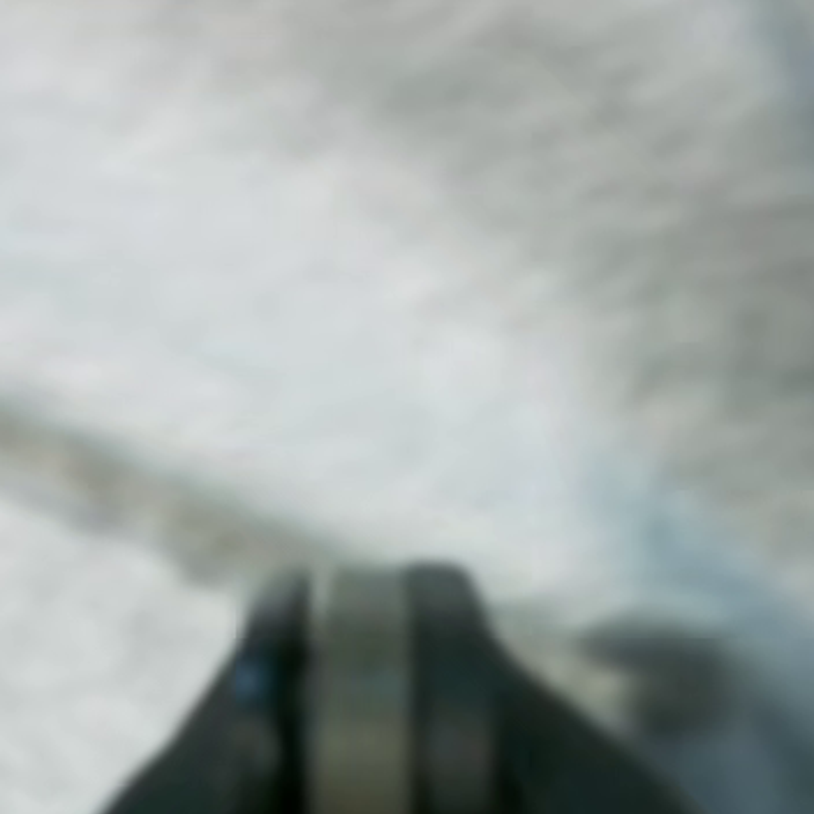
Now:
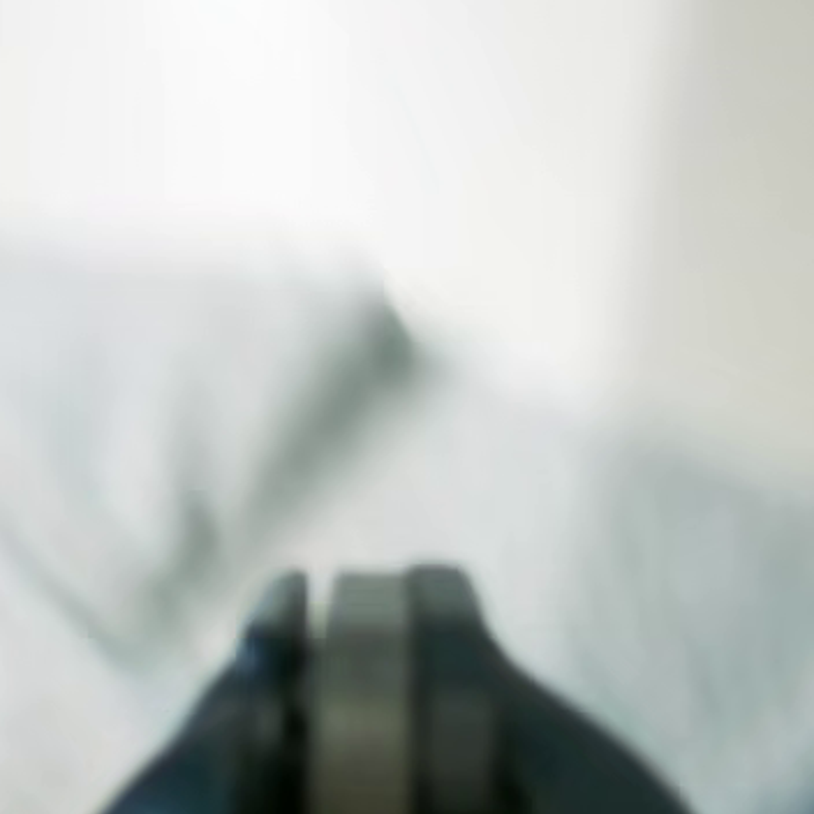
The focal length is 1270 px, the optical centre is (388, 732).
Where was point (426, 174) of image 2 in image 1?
out of view
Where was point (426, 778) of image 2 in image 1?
on the gripper
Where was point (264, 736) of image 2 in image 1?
on the gripper
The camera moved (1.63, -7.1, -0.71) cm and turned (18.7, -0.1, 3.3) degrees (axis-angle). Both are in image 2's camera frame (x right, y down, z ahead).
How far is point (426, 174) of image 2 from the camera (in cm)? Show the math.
In image 1: out of view, so can't triangulate
Depth by eye ≈ 22.4 cm
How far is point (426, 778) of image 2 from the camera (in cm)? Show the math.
In image 1: it moves with the camera, so can't triangulate
Depth by eye ≈ 9.3 cm
